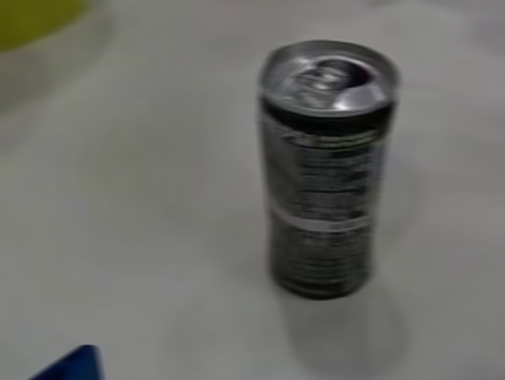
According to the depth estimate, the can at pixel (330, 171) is 0.210 m from the camera.
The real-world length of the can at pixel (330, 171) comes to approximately 0.112 m.
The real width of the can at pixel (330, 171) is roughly 0.048 m.
